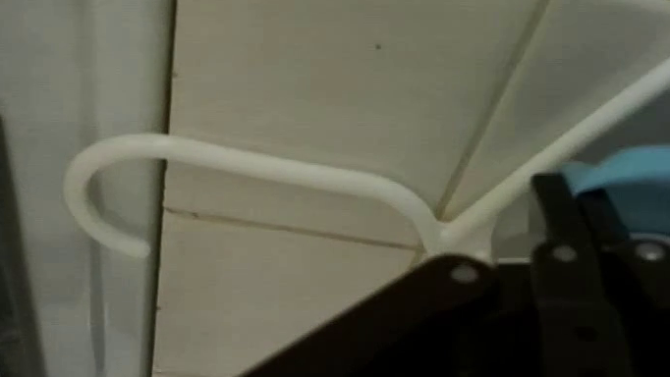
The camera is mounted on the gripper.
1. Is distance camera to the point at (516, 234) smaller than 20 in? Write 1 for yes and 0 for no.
1
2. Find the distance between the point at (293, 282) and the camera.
Around 259 mm.
